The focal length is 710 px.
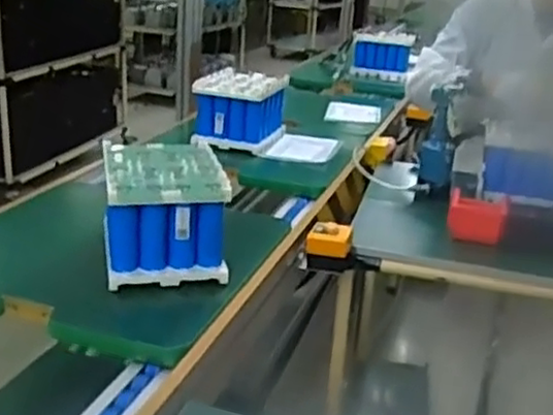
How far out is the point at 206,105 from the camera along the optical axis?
1645mm

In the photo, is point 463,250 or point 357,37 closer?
point 463,250

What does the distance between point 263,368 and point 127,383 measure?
16.65 inches

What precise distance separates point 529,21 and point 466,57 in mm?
214

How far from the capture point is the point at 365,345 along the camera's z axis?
1.945m

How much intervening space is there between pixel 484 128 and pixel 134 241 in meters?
1.089

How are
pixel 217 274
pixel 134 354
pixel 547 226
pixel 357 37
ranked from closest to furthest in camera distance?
pixel 134 354 → pixel 217 274 → pixel 547 226 → pixel 357 37

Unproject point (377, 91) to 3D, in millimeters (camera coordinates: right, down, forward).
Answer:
(374, -431, 2625)

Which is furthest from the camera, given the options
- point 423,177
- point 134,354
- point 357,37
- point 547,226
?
point 357,37

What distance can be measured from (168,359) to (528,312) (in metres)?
1.079

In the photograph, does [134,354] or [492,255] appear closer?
[134,354]

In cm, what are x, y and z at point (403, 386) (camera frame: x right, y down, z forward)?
(36.7, 51.5, 205.3)

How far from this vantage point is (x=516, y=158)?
65.89 inches

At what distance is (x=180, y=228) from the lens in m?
1.023

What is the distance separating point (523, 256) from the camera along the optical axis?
1.417 meters

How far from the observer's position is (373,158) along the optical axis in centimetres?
182.1

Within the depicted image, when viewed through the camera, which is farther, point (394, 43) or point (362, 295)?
point (394, 43)

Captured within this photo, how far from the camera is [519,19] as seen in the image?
182.9 centimetres

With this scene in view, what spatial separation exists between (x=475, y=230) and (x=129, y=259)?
71.6cm

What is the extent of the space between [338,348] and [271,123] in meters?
0.649

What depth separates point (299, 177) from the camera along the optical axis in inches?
63.26

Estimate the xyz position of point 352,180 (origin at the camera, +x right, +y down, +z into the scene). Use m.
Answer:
(0.178, -0.064, 1.665)

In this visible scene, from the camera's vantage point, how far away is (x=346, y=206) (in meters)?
1.601
